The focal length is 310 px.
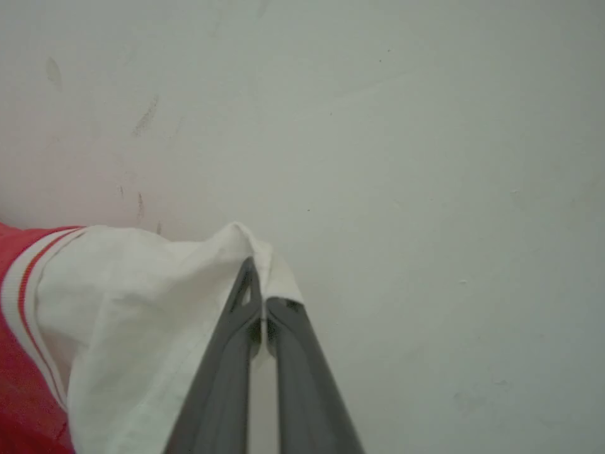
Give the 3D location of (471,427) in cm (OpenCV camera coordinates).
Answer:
(12.5, 15.0, 24.3)

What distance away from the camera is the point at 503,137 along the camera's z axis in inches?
6.66

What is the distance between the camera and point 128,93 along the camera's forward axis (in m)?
0.17

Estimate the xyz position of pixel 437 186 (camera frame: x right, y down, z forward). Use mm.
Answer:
(73, -22, 179)

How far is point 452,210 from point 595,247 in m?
0.08

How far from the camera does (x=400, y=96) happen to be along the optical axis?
0.536 feet

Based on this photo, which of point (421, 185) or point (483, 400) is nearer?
point (421, 185)

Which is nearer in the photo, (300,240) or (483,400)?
(300,240)

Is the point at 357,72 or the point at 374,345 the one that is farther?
the point at 374,345

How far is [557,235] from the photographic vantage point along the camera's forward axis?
0.19m

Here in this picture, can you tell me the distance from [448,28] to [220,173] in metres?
0.14

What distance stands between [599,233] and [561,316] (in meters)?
0.06

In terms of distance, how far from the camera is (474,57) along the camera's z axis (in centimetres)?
15.7

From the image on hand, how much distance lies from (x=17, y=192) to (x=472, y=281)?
0.30 meters

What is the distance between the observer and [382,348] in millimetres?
221

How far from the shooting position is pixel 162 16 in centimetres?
15.1

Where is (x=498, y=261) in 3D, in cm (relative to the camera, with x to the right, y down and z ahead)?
(11.3, 2.0, 19.3)

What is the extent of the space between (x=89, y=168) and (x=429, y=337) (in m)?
0.25

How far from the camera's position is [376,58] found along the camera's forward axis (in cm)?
15.7

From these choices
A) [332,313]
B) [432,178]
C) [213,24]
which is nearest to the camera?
[213,24]

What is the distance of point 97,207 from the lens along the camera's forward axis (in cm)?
19.1

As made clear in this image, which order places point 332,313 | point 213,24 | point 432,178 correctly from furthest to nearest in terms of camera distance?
point 332,313
point 432,178
point 213,24

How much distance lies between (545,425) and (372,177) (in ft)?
0.75
